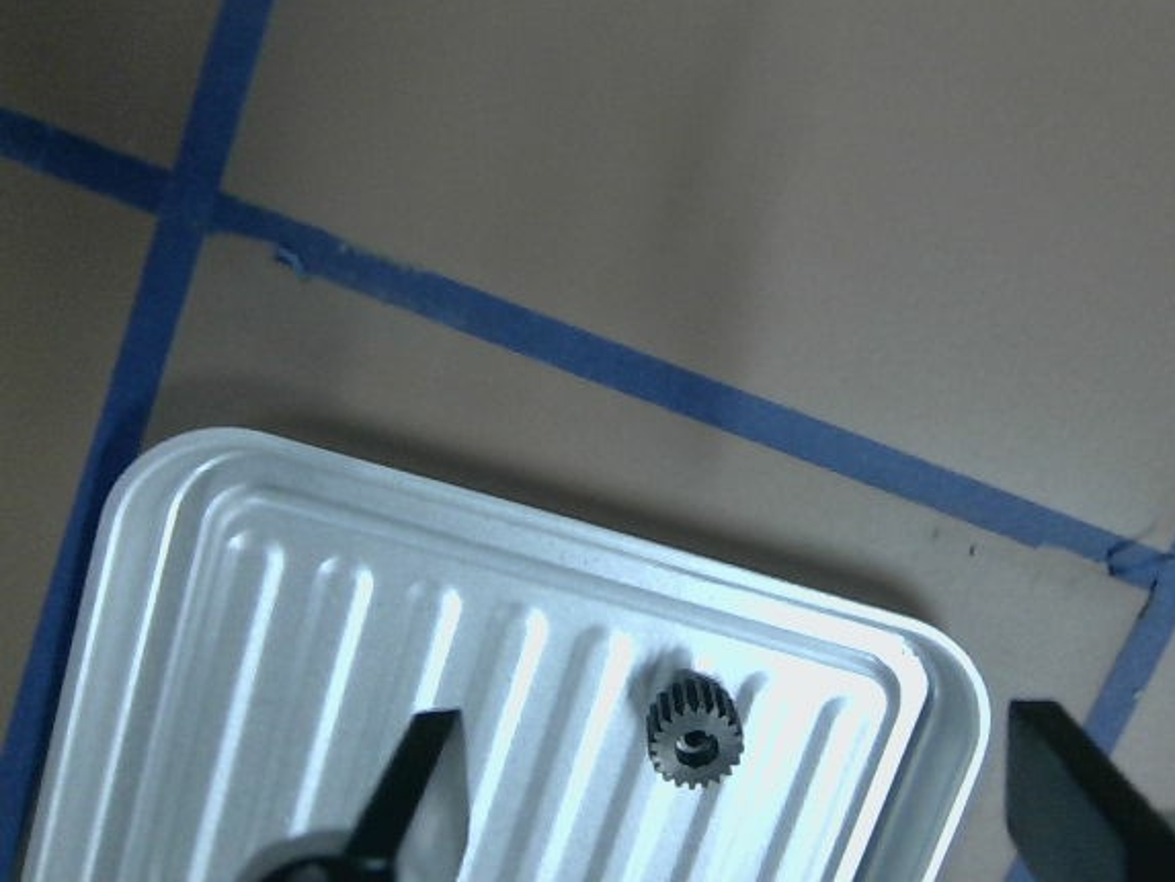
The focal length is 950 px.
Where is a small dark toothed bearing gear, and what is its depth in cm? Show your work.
Location: (694, 733)
Endpoints: (658, 694), (728, 772)
Span in the image = sqrt((728 - 658)^2 + (772 - 694)^2) = 105 px
True span ≈ 2.3 cm
Distance = focal length * true span / span in the image = 950 * 2.3 / 105 = 20.8 cm
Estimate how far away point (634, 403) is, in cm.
21.4
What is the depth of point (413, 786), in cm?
12.3
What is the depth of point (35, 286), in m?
0.202
